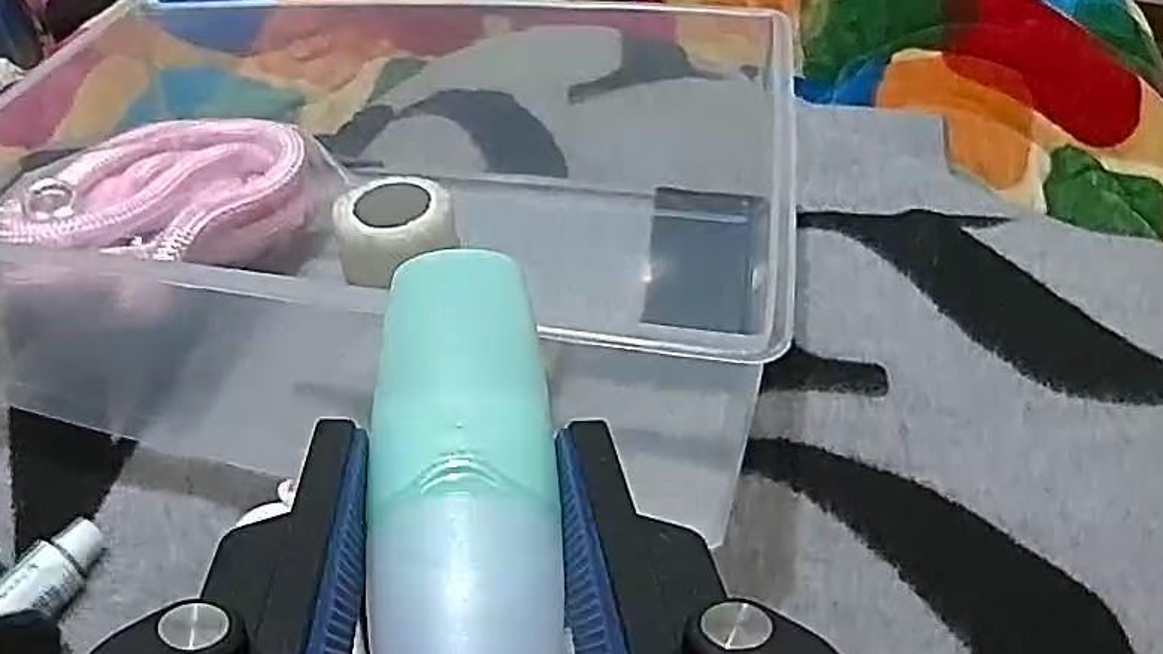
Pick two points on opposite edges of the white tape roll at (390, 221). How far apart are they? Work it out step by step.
Physical size ≈ 3.7 cm
Edges: (338, 240), (455, 222)
Size in pixels = √((455 - 338)² + (240 - 222)²) = 118 px
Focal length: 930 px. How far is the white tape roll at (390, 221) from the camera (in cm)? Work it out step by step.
Distance = focal length × physical size / size in pixels = 930 × 3.7 / 118 = 29.2 cm
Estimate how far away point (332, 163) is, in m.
0.346
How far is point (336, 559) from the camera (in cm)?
9.3
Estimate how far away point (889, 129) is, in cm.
48.7
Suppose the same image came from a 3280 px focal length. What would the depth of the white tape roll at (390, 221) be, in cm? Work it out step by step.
Distance = focal length × physical size / size in pixels = 3280 × 3.7 / 118 = 102.8 cm
